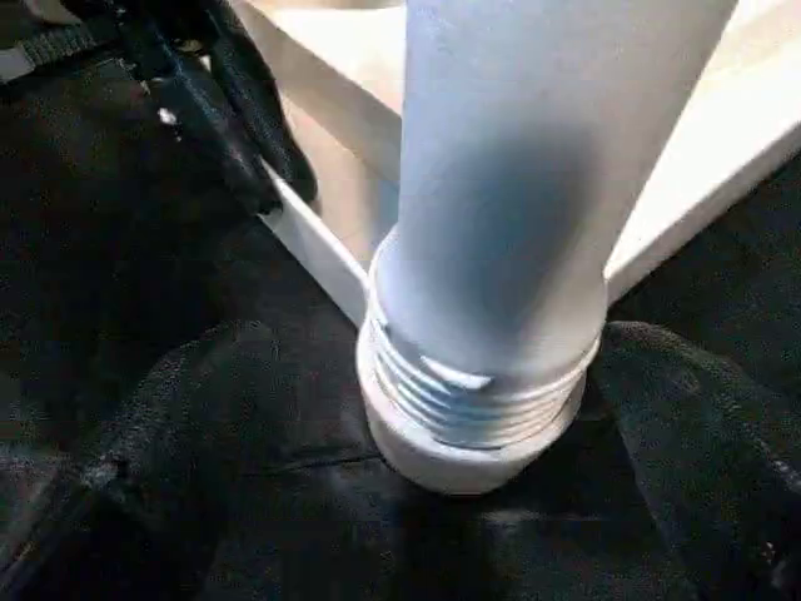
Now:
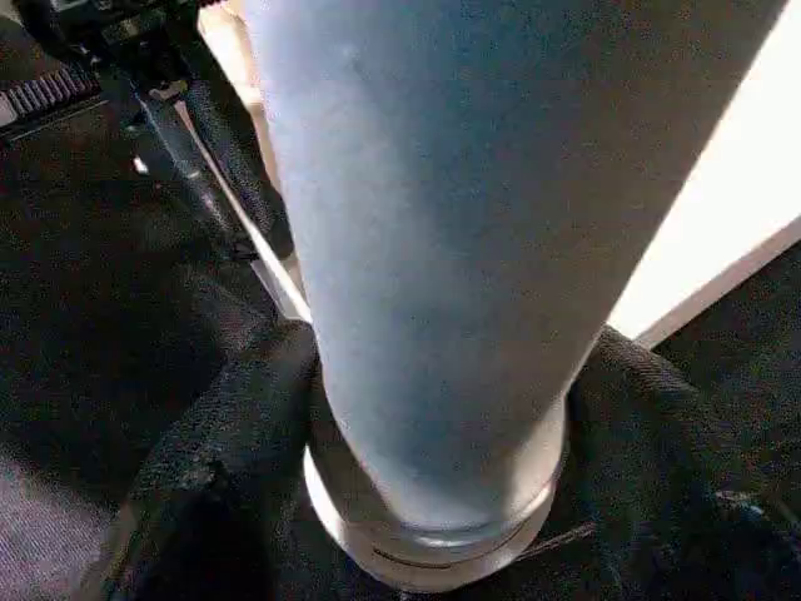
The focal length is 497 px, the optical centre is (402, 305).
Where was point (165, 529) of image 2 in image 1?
on the gripper
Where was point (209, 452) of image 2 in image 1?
on the gripper
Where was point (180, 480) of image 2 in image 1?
on the gripper
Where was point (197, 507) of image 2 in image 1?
on the gripper
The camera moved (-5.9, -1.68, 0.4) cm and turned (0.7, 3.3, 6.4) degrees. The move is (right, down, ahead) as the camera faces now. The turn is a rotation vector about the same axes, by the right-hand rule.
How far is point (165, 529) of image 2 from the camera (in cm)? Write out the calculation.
In image 1: it moves with the camera, so can't triangulate
Estimated depth ≈ 5.8 cm
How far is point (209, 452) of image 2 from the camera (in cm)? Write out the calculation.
In image 1: it moves with the camera, so can't triangulate
Estimated depth ≈ 6.6 cm
